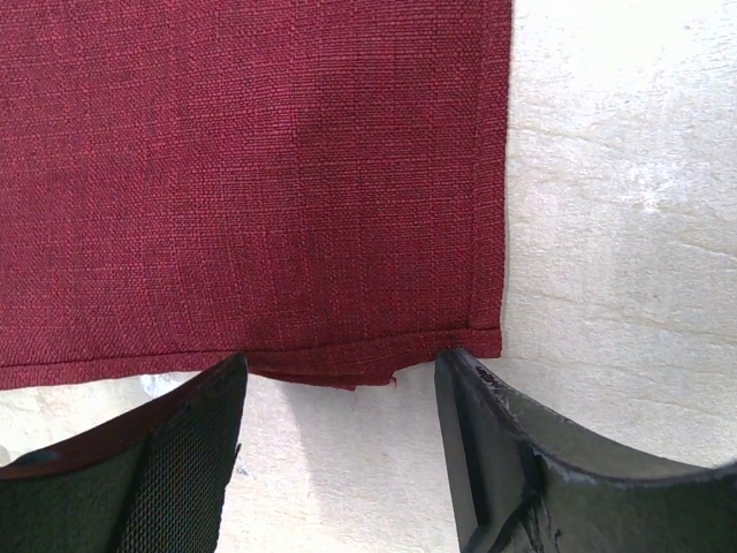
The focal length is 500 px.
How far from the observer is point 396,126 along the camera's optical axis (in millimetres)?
135

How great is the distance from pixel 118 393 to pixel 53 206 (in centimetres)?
6.6

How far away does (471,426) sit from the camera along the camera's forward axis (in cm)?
12.4

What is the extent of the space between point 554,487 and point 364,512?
0.120 metres

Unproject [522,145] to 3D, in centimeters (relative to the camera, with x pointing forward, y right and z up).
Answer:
(13.3, 4.1, 3.5)

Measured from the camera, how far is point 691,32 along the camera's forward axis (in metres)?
0.120

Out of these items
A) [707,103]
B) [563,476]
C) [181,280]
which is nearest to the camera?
[563,476]

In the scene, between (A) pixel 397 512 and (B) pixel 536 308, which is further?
(A) pixel 397 512

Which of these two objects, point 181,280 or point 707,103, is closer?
point 707,103

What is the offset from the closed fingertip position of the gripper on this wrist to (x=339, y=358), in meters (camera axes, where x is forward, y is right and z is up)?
(0.007, -0.003, 0.001)

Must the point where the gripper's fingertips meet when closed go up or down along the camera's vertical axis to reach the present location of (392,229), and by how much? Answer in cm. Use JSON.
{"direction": "up", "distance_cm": 4.0}

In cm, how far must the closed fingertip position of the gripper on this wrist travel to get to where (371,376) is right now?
1.1

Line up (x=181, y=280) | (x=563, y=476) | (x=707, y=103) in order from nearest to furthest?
1. (x=563, y=476)
2. (x=707, y=103)
3. (x=181, y=280)

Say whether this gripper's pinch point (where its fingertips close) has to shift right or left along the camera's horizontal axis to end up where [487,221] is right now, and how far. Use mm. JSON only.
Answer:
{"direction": "right", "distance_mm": 39}

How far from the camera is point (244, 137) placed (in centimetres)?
13.9

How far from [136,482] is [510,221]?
0.109 m

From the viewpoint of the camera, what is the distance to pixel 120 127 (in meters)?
0.141

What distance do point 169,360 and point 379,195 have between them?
0.088 metres

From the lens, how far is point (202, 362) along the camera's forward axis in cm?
16.1

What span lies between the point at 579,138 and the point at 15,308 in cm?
18.1

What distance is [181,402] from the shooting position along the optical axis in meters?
0.102

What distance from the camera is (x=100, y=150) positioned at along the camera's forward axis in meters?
0.144

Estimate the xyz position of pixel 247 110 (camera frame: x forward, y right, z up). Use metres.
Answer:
(0.138, -0.034, 0.046)

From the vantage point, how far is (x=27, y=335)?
0.542 ft

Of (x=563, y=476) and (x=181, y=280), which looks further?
(x=181, y=280)

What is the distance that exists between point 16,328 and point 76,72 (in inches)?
3.41

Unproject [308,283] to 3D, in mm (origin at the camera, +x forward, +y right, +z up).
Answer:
(150, -18, -2)
